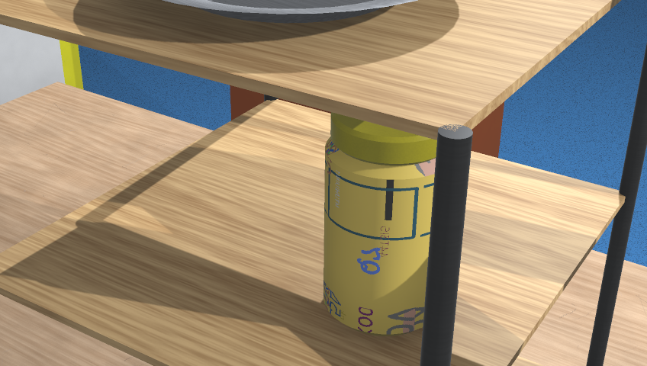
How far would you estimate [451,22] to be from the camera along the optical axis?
1.365 ft

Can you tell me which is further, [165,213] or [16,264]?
[165,213]

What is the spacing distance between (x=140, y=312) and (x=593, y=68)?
364.5 centimetres

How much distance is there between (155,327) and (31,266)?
0.10 metres

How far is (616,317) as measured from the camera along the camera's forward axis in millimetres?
785

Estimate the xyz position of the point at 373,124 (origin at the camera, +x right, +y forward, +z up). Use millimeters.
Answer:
(24, 438, 28)

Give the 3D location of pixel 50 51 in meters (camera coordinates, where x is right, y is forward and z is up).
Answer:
(-0.361, 1.212, 0.174)

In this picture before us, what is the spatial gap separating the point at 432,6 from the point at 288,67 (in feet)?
0.34

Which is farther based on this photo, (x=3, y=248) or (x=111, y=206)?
(x=3, y=248)

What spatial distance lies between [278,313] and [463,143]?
220 millimetres

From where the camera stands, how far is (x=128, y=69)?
12.514ft

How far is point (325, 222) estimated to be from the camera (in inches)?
18.66

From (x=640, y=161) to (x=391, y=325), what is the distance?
0.24 m

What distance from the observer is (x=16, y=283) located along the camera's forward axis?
52.3cm

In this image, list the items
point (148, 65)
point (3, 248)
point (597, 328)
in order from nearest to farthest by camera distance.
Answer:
point (597, 328) < point (3, 248) < point (148, 65)

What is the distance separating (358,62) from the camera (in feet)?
1.22

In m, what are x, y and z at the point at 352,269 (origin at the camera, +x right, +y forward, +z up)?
(0.014, 0.463, -0.044)

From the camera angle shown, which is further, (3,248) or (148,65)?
(148,65)

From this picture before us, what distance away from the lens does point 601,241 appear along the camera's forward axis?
8.750ft

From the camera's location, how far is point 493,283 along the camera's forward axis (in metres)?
0.53

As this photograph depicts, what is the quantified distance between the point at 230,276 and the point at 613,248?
10.98 inches

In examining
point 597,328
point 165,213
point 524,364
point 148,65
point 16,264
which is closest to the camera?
point 16,264

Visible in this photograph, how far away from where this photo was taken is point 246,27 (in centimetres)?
40.7
